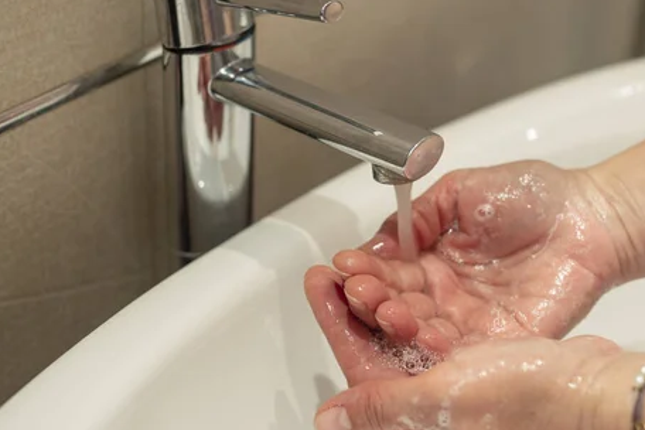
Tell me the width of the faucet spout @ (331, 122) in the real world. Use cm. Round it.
Around 3 centimeters.

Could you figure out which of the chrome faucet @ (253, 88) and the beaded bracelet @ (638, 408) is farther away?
The chrome faucet.

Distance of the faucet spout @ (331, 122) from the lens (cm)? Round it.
Around 82 centimeters.

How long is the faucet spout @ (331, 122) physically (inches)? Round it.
Around 5 inches.

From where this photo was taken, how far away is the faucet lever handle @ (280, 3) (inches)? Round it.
Around 32 inches.

